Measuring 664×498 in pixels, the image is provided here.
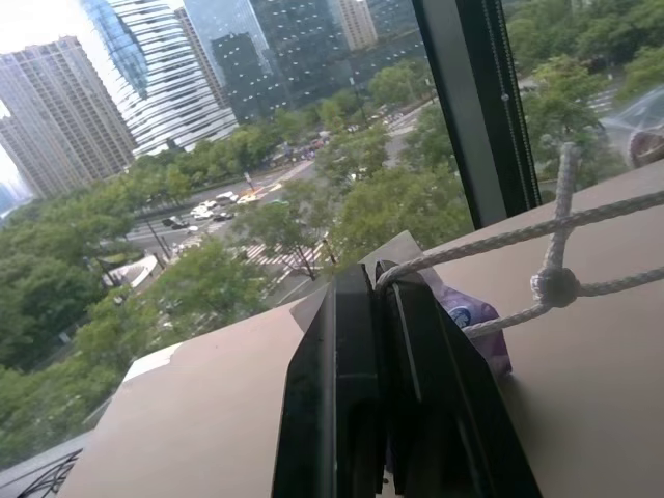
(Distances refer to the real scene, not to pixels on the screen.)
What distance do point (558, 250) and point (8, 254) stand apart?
1110 mm

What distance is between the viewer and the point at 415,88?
101.0cm

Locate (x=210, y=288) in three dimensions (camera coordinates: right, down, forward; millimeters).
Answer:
(-301, 93, 1010)

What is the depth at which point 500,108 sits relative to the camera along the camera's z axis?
34.62 inches

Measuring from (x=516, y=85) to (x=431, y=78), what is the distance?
8.74 inches

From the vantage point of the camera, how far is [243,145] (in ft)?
3.121

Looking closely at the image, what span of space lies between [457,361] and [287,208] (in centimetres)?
96.6

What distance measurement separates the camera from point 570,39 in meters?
0.923

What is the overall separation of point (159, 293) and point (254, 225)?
28.2cm

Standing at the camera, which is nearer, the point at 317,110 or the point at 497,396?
the point at 497,396

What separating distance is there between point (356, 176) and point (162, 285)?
54.6cm

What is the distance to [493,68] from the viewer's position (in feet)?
2.755

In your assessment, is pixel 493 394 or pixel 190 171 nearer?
pixel 493 394

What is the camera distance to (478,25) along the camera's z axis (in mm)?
794

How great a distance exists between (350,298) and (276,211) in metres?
0.946

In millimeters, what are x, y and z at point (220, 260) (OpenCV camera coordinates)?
(-273, 24, 1004)

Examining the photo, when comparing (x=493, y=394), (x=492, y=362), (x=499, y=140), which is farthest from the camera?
(x=499, y=140)

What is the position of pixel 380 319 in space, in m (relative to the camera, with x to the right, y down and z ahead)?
(0.009, 0.013, 0.079)

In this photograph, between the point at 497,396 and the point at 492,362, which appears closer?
the point at 497,396

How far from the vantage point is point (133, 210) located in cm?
93.4

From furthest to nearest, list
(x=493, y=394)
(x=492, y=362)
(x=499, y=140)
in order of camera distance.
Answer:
(x=499, y=140) → (x=492, y=362) → (x=493, y=394)

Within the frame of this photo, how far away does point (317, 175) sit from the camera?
1014mm

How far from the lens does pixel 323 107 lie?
0.968 metres
